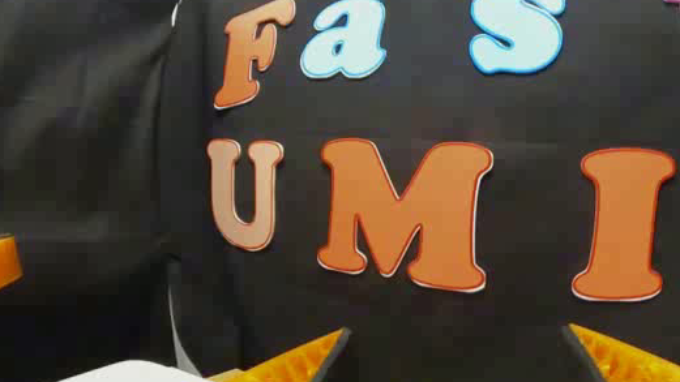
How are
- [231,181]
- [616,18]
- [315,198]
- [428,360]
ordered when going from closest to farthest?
[616,18] → [428,360] → [315,198] → [231,181]

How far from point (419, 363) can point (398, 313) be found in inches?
4.79

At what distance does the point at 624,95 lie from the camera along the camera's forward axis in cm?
55.8

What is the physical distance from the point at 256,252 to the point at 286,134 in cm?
31.5

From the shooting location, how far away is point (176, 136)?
114.6 cm

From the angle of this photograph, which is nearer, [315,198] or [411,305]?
[411,305]

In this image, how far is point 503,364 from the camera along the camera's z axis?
25.69 inches

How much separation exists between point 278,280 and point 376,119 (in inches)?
18.19

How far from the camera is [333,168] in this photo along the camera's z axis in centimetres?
85.0

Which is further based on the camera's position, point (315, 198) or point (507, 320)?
point (315, 198)

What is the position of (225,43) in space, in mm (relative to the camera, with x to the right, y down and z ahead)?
(-344, -446, 1077)

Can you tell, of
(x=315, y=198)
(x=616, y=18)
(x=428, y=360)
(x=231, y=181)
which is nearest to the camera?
(x=616, y=18)

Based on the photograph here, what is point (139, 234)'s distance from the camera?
1.09 meters

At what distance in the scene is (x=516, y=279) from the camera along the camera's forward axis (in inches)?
25.51

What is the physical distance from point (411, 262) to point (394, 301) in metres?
0.10

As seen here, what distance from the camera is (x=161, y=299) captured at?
1.13m

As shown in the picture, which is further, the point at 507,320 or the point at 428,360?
the point at 428,360

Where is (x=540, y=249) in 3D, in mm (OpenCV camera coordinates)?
(325, 118, 627)

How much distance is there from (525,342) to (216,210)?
0.79 meters

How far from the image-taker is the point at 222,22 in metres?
1.10

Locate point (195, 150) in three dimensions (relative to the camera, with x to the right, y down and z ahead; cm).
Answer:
(-40.3, -11.2, 109.5)

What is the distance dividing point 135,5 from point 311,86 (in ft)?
2.33

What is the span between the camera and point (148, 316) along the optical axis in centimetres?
107.0
